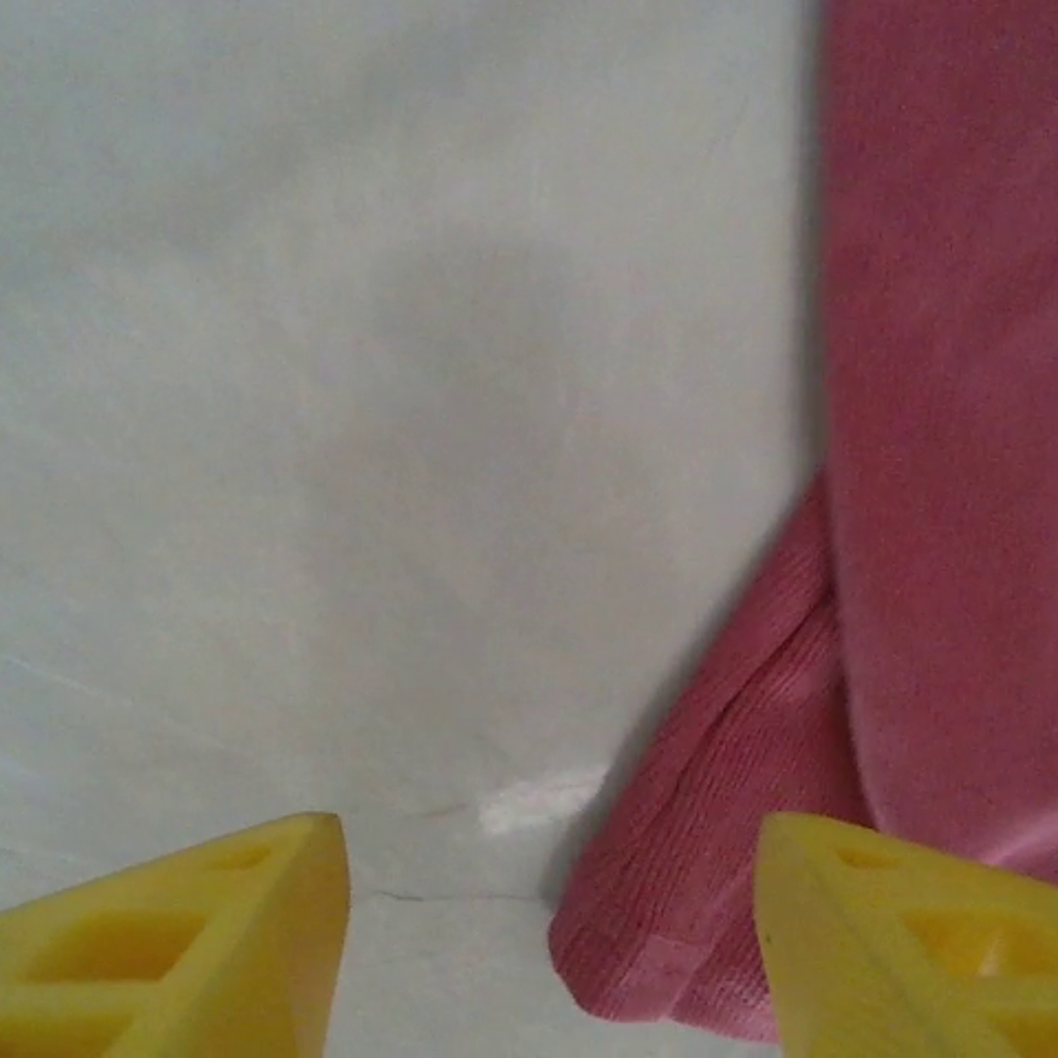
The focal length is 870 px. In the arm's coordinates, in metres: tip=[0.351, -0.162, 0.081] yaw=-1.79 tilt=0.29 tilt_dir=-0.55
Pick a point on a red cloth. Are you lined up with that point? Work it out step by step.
Red cloth: at (1039, 629)
Spot straight below the gripper: (518, 679)
Error right in the picture ≈ 0.093 m
Error up in the picture ≈ 0.005 m
Picture right, in the arm's axes = (cos(yaw), sin(yaw)) = (cos(-1.79), sin(-1.79)) = (-0.217, -0.976)
Picture up, in the arm's axes = (-sin(yaw), cos(yaw)) = (0.976, -0.217)
Move = error right · picture right + error up · picture up = 0.093 · (-0.217, -0.976) + 0.005 · (0.976, -0.217) = (-0.015, -0.092) m
Goal = tip + move = (0.351, -0.162) + (-0.015, -0.092) = (0.336, -0.254) m
Distance to move = √((-0.015)² + (-0.092)²) = 0.093 m
Lined up (within 0.02 m)? 0.093 ≥ 0.02, so no
